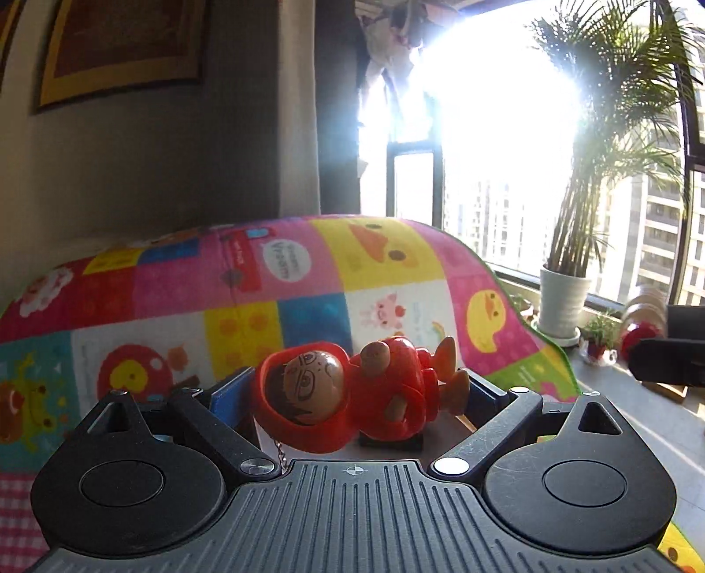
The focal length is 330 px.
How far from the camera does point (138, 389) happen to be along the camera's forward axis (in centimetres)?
33.5

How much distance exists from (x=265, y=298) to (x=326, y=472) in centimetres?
38.9

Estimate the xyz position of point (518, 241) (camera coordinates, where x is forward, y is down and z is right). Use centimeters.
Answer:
(217.0, -36.3, 120.3)

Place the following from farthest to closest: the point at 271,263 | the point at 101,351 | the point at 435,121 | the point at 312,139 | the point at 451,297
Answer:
the point at 435,121 → the point at 312,139 → the point at 451,297 → the point at 271,263 → the point at 101,351

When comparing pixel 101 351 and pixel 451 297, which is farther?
pixel 451 297

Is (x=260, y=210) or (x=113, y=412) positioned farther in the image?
(x=260, y=210)

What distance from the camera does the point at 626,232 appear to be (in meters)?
1.411

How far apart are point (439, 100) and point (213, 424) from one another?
287.4 cm

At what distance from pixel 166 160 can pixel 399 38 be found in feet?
5.084

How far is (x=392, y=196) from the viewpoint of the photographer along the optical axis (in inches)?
126.06

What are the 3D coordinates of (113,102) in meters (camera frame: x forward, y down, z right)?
(0.795, -0.676, -0.861)

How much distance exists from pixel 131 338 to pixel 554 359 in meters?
0.746

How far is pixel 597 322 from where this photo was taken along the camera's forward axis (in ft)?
4.614

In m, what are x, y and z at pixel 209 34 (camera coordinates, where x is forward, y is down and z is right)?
(0.869, -0.969, -0.542)

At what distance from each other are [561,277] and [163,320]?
5.364 ft

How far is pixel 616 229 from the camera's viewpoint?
1451 millimetres

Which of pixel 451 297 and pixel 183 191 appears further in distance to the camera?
pixel 183 191

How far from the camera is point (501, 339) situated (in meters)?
0.596

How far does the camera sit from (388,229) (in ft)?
1.954

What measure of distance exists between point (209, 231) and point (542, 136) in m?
2.116

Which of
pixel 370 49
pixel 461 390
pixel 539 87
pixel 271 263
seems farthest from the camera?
pixel 370 49

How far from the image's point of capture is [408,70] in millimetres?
1919

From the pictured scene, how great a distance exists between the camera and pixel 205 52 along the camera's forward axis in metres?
0.895
